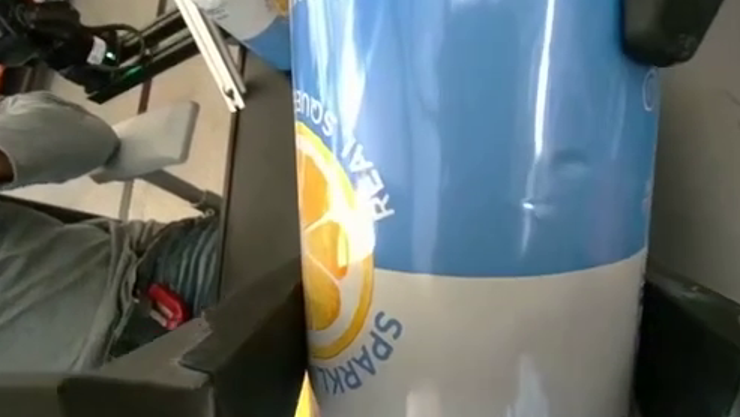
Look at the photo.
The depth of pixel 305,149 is 7.6 cm.
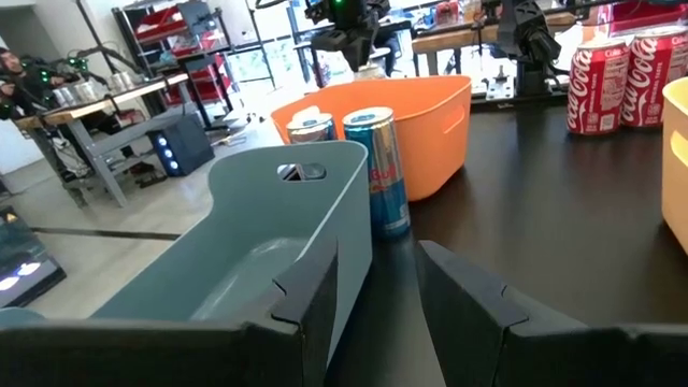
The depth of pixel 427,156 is 44.2 cm.
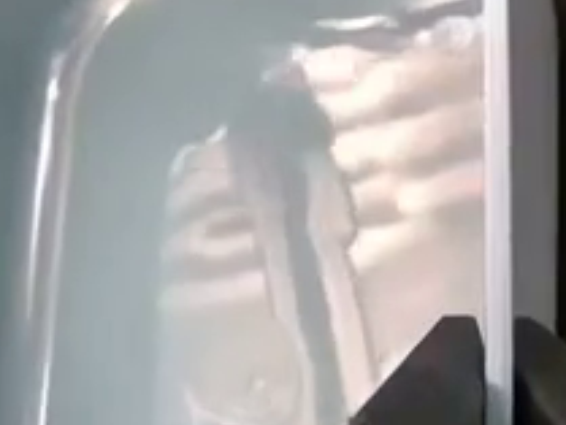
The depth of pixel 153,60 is 24.5 cm.
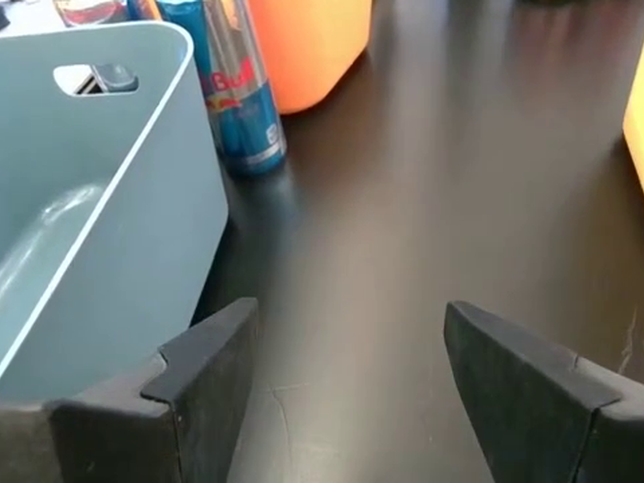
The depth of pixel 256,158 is 34.2 cm.
